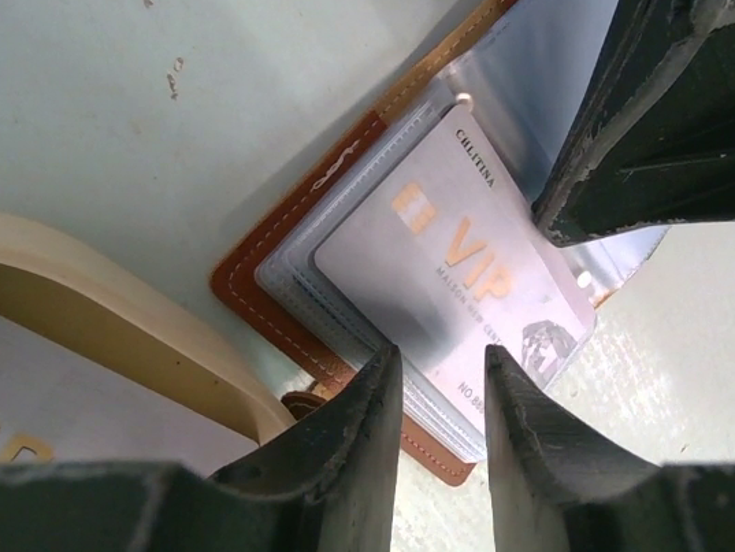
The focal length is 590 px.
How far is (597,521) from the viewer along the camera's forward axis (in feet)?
0.138

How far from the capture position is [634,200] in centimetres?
13.8

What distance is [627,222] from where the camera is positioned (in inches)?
5.72

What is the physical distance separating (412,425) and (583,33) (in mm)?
122

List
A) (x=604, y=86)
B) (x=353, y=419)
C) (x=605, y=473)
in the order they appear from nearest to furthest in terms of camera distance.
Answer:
(x=605, y=473), (x=353, y=419), (x=604, y=86)

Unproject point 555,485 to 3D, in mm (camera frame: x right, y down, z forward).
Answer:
(20, 22, 60)

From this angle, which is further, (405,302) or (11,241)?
(405,302)

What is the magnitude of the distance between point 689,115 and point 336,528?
0.106 meters

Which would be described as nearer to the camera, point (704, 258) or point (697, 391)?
point (704, 258)

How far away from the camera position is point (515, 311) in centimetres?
16.3

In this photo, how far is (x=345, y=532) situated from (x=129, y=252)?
0.281 ft

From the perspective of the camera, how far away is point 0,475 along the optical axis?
1.43 inches

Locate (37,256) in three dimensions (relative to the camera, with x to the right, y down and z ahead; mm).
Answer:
(-48, -3, 94)

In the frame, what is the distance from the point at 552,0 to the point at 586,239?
0.065m

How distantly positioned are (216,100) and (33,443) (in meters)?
0.076

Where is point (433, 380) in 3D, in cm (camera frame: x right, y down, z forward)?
(1.8, 2.8, 15.6)

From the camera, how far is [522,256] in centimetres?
16.0

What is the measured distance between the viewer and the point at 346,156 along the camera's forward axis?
142 millimetres

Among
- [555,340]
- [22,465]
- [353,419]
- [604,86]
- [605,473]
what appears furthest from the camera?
[555,340]

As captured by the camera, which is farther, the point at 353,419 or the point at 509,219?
the point at 509,219

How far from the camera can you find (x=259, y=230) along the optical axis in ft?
0.456

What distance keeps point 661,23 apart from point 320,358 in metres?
0.104

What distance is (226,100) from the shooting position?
13.1 cm
